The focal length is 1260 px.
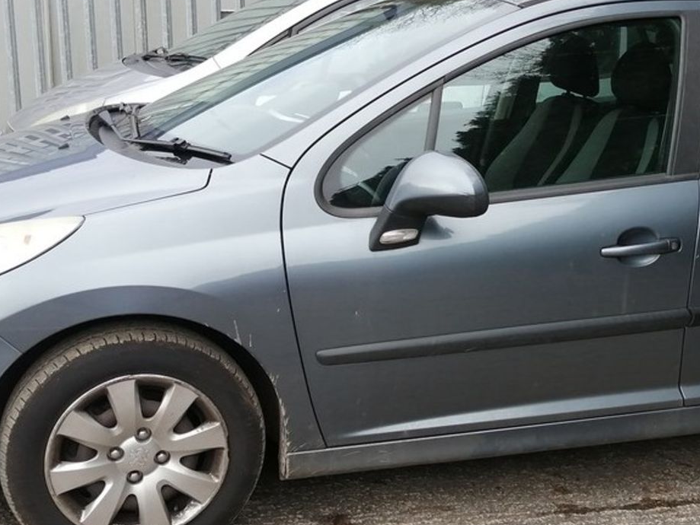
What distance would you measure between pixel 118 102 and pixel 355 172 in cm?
265

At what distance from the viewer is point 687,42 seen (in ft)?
12.4

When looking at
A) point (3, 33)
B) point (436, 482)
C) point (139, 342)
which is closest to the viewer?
point (139, 342)

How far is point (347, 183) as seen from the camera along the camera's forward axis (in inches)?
138

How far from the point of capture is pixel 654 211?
12.0 ft

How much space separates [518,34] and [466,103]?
263 mm

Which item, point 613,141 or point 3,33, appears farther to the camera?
point 3,33

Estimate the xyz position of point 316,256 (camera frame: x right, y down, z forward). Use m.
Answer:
(-0.09, -0.01, 3.44)

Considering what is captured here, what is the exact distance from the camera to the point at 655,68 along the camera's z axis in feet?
12.4

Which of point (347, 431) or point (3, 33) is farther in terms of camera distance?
point (3, 33)

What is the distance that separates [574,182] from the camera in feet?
12.0

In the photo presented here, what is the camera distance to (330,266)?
3442 millimetres

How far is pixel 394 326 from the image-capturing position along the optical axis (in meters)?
3.49

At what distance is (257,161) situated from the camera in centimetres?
354

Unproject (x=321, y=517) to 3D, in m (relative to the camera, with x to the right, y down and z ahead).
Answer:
(-0.09, 0.78, 3.85)

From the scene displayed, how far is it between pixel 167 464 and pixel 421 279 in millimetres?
852

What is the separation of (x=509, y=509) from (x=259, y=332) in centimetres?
106

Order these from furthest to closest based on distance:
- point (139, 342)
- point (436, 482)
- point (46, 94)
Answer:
1. point (46, 94)
2. point (436, 482)
3. point (139, 342)

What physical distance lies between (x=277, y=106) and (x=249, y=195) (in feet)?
1.67

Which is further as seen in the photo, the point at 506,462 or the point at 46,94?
the point at 46,94

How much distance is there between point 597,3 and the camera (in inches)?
147

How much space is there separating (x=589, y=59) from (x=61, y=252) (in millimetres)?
1614

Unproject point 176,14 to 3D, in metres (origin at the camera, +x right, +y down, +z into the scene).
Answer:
(-1.37, -1.98, 10.32)
